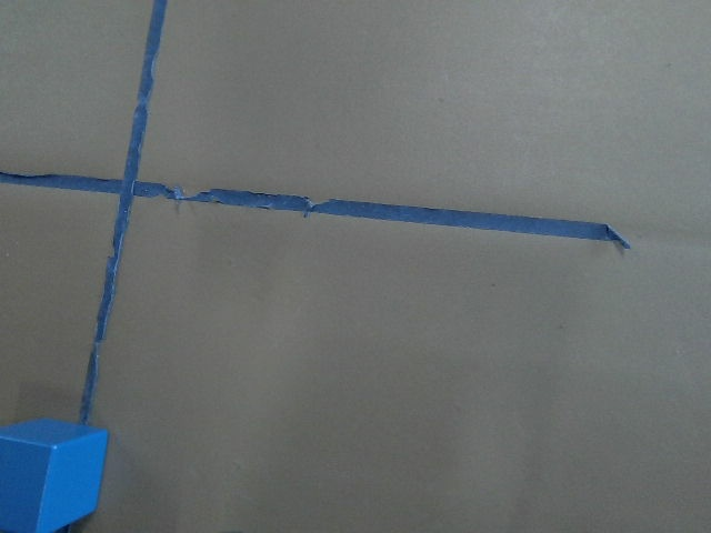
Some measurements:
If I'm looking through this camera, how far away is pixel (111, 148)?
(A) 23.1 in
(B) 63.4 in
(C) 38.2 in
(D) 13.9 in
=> D
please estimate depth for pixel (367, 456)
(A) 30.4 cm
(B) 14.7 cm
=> A
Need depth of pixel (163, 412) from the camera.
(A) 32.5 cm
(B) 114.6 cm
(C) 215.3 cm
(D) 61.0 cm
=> A
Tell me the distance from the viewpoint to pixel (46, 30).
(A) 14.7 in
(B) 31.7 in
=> A
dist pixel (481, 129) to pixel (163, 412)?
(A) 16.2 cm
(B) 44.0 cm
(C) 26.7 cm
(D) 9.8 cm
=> C
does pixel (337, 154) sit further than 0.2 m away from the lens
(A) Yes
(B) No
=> A
